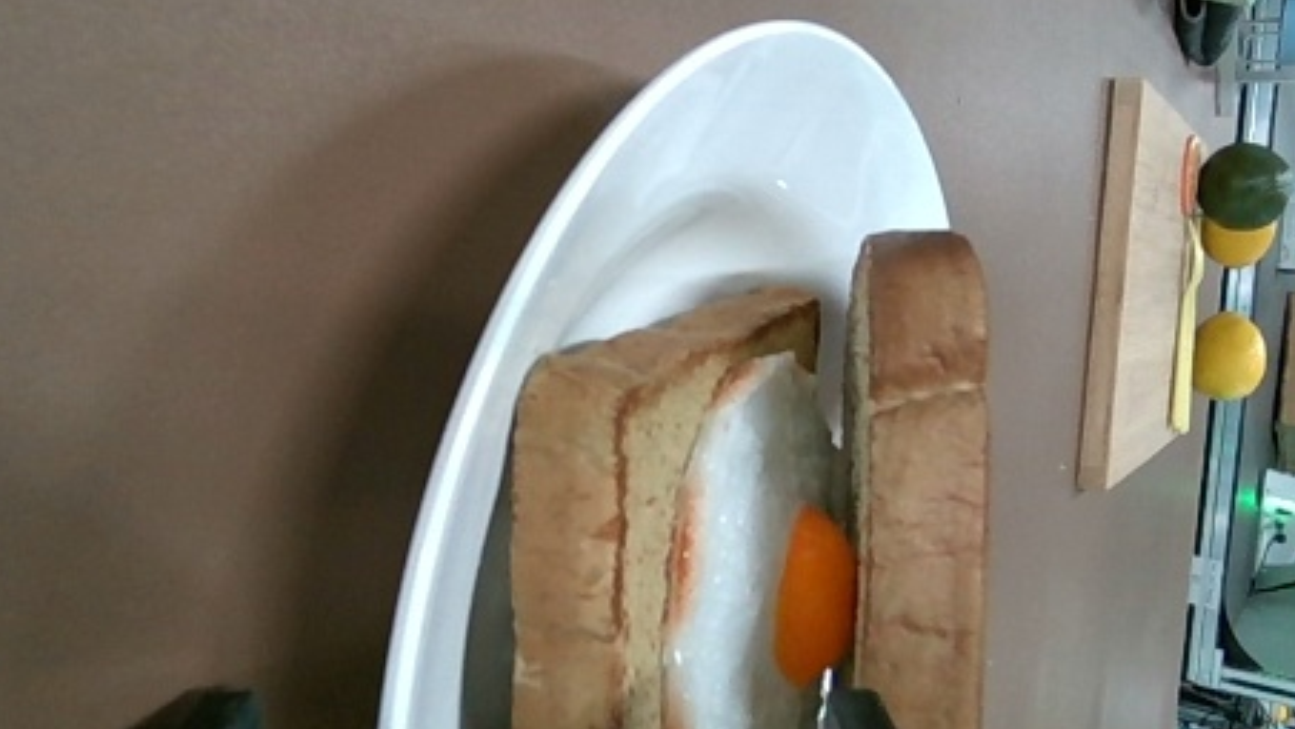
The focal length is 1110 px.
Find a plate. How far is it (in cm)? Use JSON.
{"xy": [770, 150], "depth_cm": 21.9}
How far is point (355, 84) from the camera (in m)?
0.158
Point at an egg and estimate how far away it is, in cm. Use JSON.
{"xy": [738, 721], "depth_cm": 18.8}
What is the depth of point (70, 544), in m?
0.127
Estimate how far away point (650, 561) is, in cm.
16.6
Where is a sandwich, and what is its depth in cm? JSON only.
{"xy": [713, 558], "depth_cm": 18.1}
